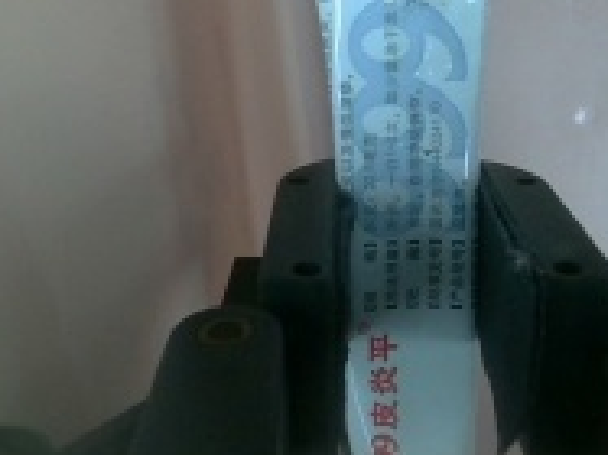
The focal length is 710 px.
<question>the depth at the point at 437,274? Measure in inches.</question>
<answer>3.8</answer>
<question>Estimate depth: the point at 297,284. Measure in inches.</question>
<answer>3.0</answer>
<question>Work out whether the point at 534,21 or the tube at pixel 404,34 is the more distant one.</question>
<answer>point at 534,21</answer>
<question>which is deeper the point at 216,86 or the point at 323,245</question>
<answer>point at 216,86</answer>
